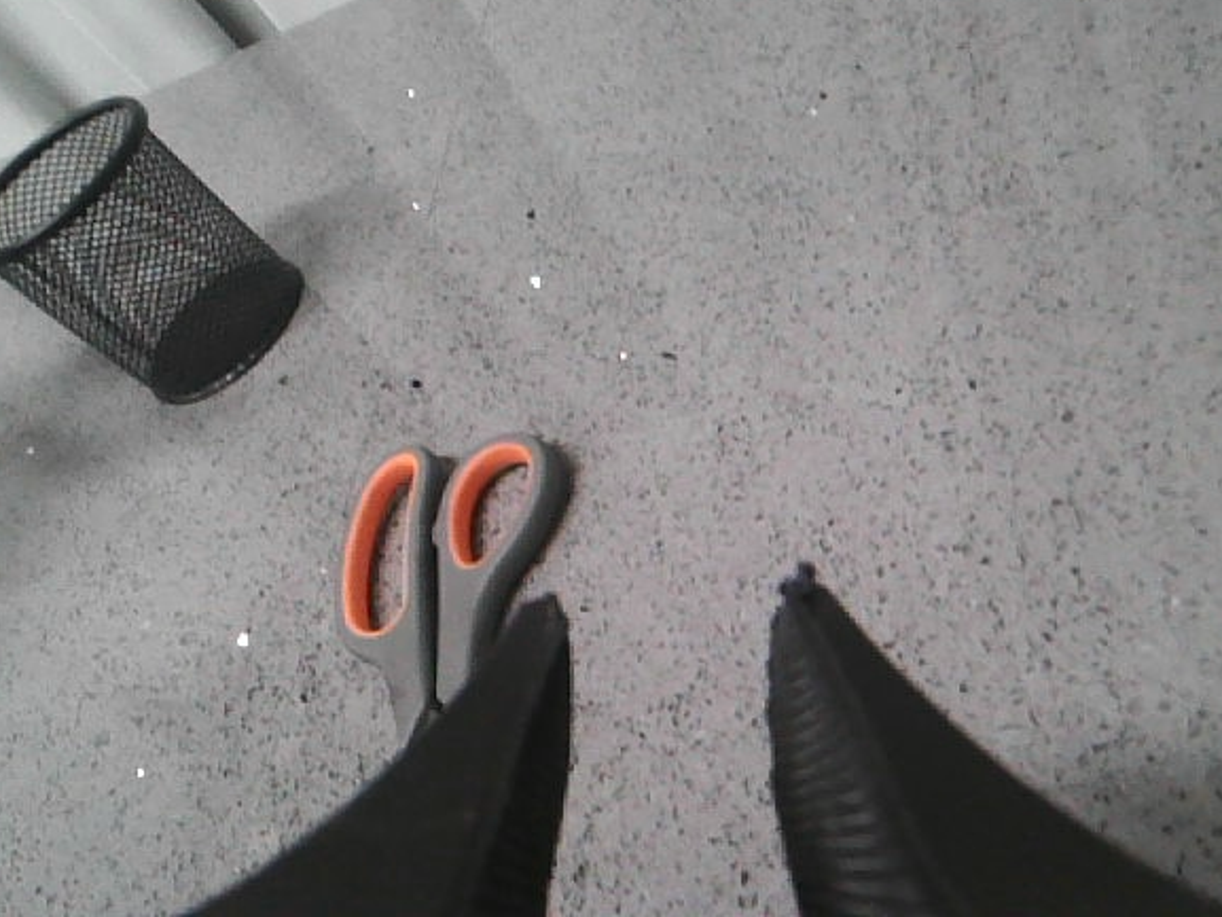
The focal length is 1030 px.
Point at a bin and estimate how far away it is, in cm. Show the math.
Location: (138, 248)
Edges: (64, 327), (211, 190)
Span in the image = sqrt((211 - 64)^2 + (327 - 190)^2) = 201 px
Actual span ≈ 8.0 cm
Depth = focal length * actual span / span in the image = 1030 * 8.0 / 201 = 41.0 cm
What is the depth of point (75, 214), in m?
0.381
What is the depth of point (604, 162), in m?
0.420
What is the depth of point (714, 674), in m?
0.260
